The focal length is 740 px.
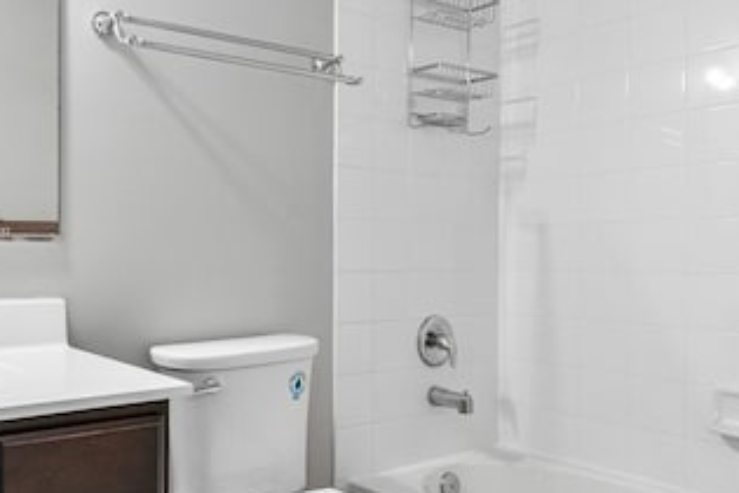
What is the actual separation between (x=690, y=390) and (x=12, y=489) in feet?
6.21

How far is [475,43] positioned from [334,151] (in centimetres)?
75

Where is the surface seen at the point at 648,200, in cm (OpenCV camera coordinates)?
(79, -13, 235)

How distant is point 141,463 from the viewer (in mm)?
1086

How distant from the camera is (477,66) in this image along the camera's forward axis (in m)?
2.59

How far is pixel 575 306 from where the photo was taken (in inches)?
98.2

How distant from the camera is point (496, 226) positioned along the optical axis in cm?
267

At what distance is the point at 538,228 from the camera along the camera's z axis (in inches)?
102

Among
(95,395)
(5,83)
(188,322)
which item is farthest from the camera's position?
(188,322)

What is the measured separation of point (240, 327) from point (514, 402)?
115 centimetres

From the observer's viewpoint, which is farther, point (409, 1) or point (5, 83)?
point (409, 1)

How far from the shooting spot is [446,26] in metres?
2.47

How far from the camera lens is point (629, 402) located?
2.37 metres

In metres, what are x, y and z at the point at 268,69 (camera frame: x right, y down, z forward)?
(-0.27, -0.47, 1.95)

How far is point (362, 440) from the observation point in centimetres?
219

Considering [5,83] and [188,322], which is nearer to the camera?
[5,83]

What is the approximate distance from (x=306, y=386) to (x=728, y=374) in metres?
1.16

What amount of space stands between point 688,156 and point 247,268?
128 cm

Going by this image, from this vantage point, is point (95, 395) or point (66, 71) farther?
point (66, 71)

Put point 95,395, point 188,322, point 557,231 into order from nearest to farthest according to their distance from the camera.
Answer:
point 95,395, point 188,322, point 557,231

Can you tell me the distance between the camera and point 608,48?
243cm

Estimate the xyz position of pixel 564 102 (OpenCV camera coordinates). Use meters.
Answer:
(0.60, -0.46, 2.53)

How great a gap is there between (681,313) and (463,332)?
618mm
